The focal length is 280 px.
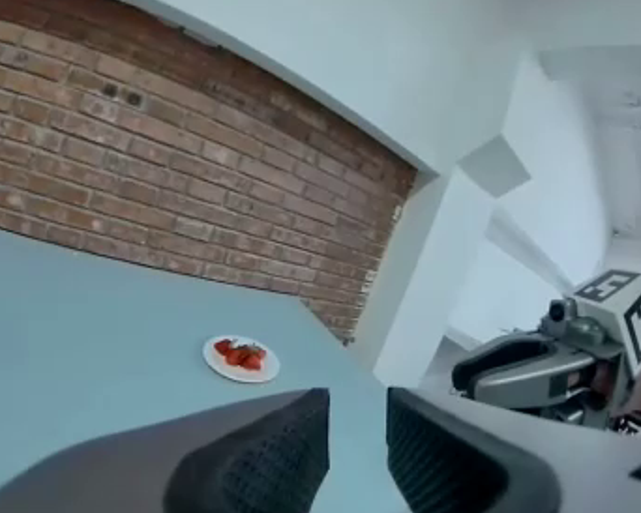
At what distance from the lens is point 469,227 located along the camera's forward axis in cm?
119.6

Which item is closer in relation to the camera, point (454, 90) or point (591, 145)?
point (454, 90)

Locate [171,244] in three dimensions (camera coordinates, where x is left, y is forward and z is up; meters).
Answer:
(0.452, 0.826, 0.037)

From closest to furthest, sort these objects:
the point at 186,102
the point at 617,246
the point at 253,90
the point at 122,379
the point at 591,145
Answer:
the point at 122,379 → the point at 186,102 → the point at 253,90 → the point at 591,145 → the point at 617,246

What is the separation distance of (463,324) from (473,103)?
147.8 centimetres

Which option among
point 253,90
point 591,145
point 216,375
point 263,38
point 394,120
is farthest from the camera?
point 591,145

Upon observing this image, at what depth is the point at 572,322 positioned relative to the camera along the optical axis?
188 mm

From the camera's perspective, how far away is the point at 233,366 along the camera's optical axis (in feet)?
1.68

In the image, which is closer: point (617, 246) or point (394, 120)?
point (394, 120)

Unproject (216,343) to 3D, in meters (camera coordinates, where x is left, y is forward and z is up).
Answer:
(0.209, 0.545, -0.172)

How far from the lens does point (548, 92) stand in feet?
3.33

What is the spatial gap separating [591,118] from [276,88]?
2.99 metres

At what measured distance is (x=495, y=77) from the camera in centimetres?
93.5

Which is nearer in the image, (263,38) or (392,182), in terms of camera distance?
(263,38)

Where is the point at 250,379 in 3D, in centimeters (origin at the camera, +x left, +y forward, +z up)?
(13.2, 49.7, -22.4)

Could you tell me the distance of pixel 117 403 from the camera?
0.33 meters

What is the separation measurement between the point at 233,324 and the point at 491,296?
1.99 meters

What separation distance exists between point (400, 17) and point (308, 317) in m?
1.07

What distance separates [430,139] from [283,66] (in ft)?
2.01

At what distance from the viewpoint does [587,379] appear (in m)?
0.16

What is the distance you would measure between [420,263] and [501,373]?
0.98 meters

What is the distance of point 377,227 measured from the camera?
3.892 feet

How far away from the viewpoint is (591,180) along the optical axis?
2.12 metres
